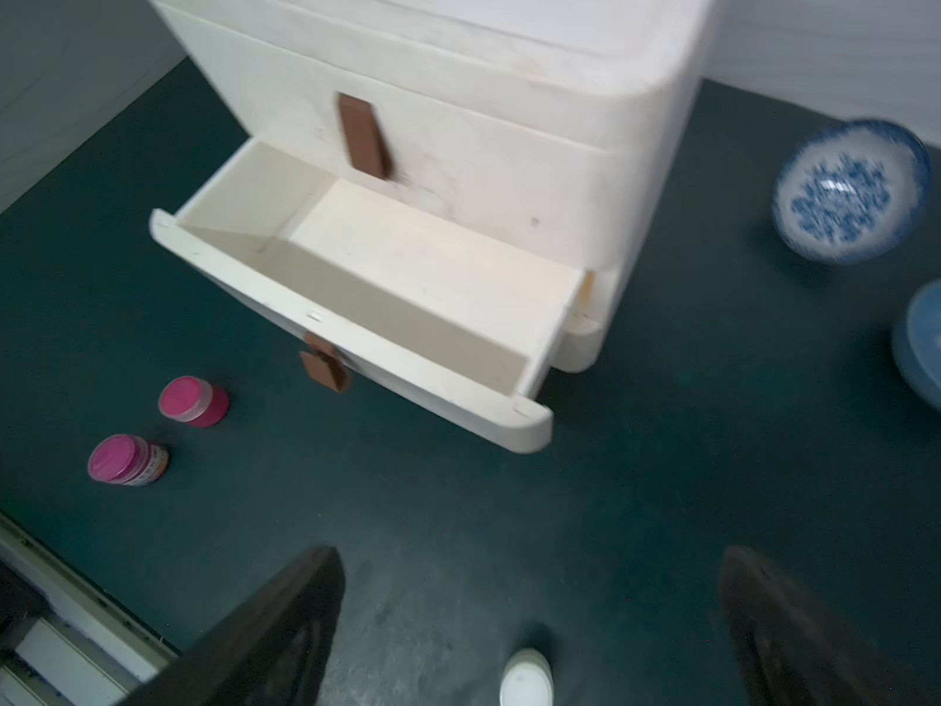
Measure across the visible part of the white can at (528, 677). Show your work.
Actual span ≈ 3.1 cm
Edges: (503, 677), (551, 677)
Apparent span = 551 - 503 = 48 px
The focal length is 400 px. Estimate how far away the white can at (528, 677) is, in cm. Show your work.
Depth = focal length × actual span / apparent span = 400 × 3.1 / 48 = 25.8 cm
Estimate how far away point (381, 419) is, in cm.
35.2
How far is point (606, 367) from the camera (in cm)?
36.7
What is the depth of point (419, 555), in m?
0.308
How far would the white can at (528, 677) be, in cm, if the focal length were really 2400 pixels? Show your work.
Depth = focal length × actual span / apparent span = 2400 × 3.1 / 48 = 155.0 cm
